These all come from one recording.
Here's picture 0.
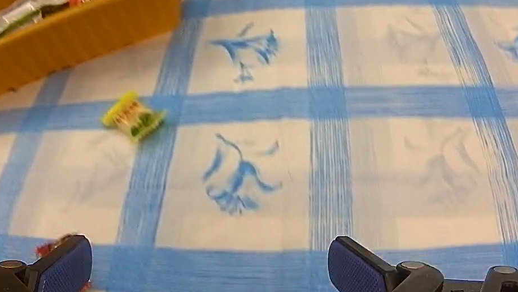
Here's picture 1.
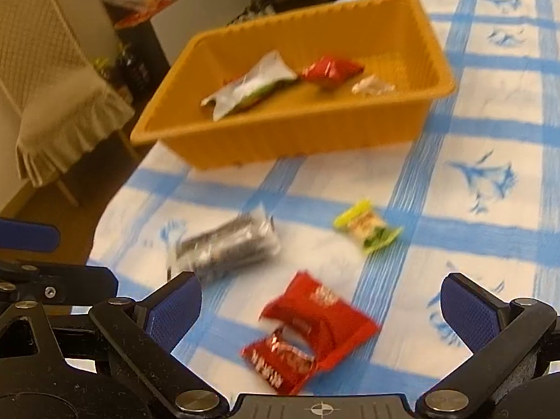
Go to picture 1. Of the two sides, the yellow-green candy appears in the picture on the right.
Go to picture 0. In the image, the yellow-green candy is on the left.
